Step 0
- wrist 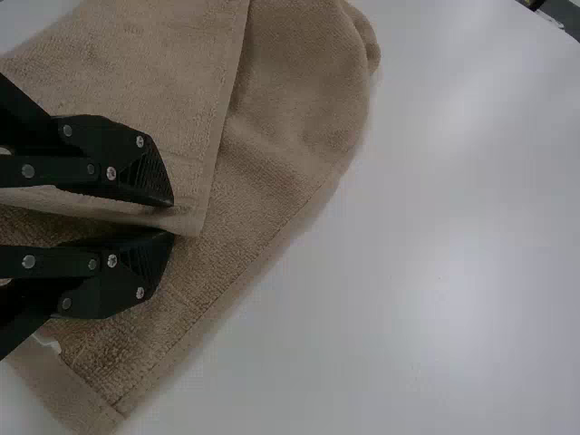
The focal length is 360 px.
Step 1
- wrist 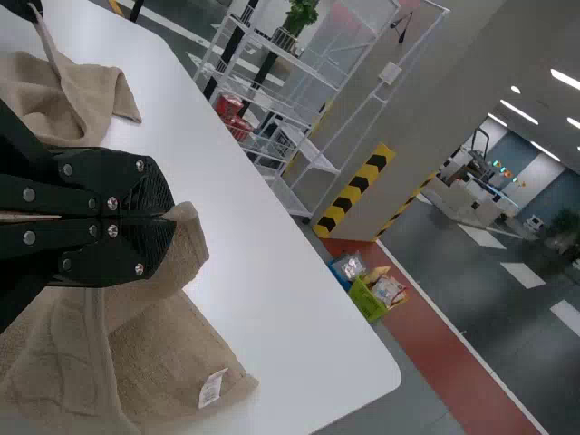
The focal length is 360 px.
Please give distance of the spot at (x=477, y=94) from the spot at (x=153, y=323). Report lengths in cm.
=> 260.9 centimetres
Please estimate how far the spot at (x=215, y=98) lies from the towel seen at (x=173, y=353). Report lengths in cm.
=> 162.2 centimetres
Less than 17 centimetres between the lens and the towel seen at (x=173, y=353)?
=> no
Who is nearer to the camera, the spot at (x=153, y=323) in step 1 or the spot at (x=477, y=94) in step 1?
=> the spot at (x=153, y=323) in step 1
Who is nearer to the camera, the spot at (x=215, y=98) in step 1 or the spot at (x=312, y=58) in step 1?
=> the spot at (x=215, y=98) in step 1
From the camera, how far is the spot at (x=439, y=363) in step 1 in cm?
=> 222.6 centimetres
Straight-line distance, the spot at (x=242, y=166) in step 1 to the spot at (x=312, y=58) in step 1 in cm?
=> 234.1 centimetres
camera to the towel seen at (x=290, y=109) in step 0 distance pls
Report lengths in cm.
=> 27.6 centimetres
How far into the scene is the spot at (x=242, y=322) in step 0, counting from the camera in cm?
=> 19.2 centimetres
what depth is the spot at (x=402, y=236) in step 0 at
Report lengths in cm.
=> 26.2 centimetres
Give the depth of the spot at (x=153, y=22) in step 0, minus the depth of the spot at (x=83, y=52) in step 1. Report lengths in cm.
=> -44.0 centimetres
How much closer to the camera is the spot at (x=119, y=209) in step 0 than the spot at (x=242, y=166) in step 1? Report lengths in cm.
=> 53.8 centimetres
